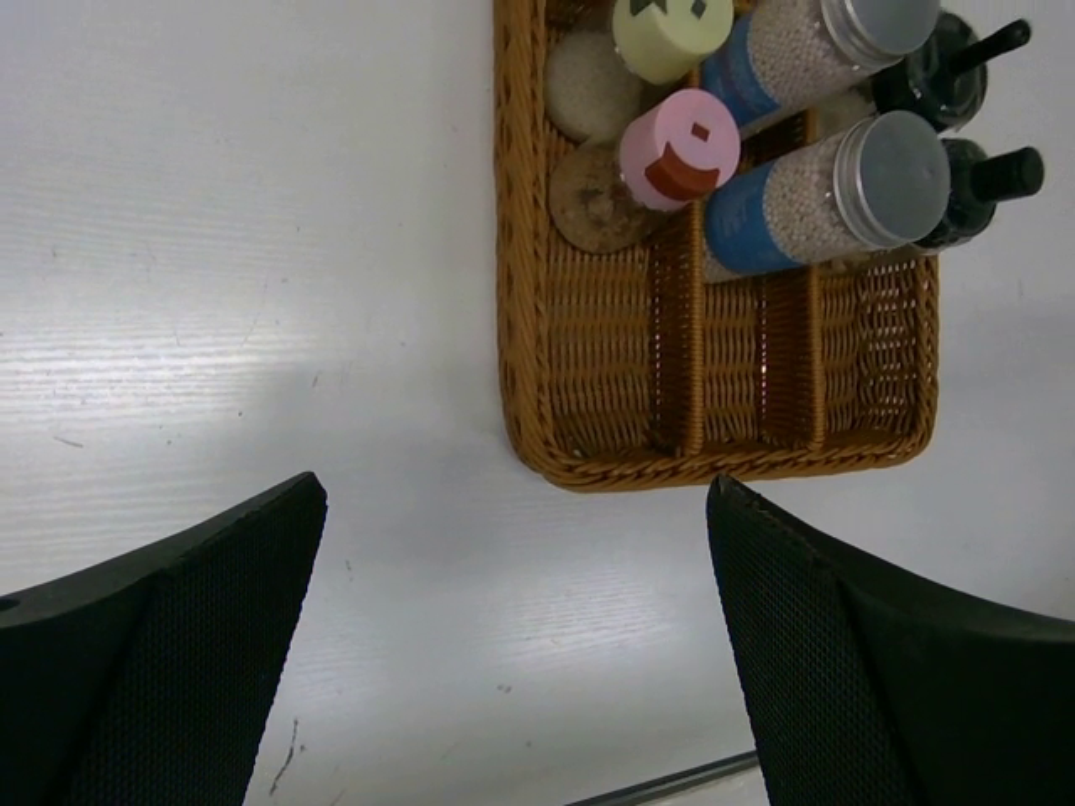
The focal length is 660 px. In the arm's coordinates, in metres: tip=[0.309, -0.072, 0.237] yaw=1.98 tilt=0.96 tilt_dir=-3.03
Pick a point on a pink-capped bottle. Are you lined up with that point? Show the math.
Pink-capped bottle: pixel (588, 188)
Spot straight below the gripper: (369, 443)
Error right in the picture ≈ 0.119 m
Error up in the picture ≈ 0.147 m
Picture right, in the arm's axes = (cos(yaw), sin(yaw)) = (cos(1.98), sin(1.98)) = (-0.398, 0.917)
Picture up, in the arm's axes = (-sin(yaw), cos(yaw)) = (-0.917, -0.398)
Move = error right * picture right + error up * picture up = 0.119 * (-0.398, 0.917) + 0.147 * (-0.917, -0.398) = (-0.182, 0.051) m
New position = tip + move = (0.309, -0.072) + (-0.182, 0.051) = (0.127, -0.021) m
Distance to move = sqrt((-0.182)^2 + 0.051^2) = 0.189 m
Lined up (within 0.02 m)? 0.189 >= 0.02, so no
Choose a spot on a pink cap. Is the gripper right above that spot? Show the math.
Pink cap: pixel (681, 150)
Spot straight below the gripper: (369, 443)
Error right in the picture ≈ 0.118 m
Error up in the picture ≈ 0.135 m
Picture right, in the arm's axes = (cos(yaw), sin(yaw)) = (cos(1.98), sin(1.98)) = (-0.398, 0.917)
Picture up, in the arm's axes = (-sin(yaw), cos(yaw)) = (-0.917, -0.398)
Move = error right * picture right + error up * picture up = 0.118 * (-0.398, 0.917) + 0.135 * (-0.917, -0.398) = (-0.171, 0.054) m
New position = tip + move = (0.309, -0.072) + (-0.171, 0.054) = (0.138, -0.018) m
Distance to move = sqrt((-0.171)^2 + 0.054^2) = 0.179 m
Lined up (within 0.02 m)? 0.179 >= 0.02, so no
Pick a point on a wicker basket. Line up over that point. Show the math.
Wicker basket: pixel (647, 376)
Spot straight below the gripper: (369, 443)
Error right in the picture ≈ 0.170 m
Error up in the picture ≈ 0.041 m
Picture right, in the arm's axes = (cos(yaw), sin(yaw)) = (cos(1.98), sin(1.98)) = (-0.398, 0.917)
Picture up, in the arm's axes = (-sin(yaw), cos(yaw)) = (-0.917, -0.398)
Move = error right * picture right + error up * picture up = 0.170 * (-0.398, 0.917) + 0.041 * (-0.917, -0.398) = (-0.105, 0.140) m
New position = tip + move = (0.309, -0.072) + (-0.105, 0.140) = (0.204, 0.068) m
Distance to move = sqrt((-0.105)^2 + 0.140^2) = 0.175 m
Lined up already (within 0.02 m)? 0.175 >= 0.02, so no
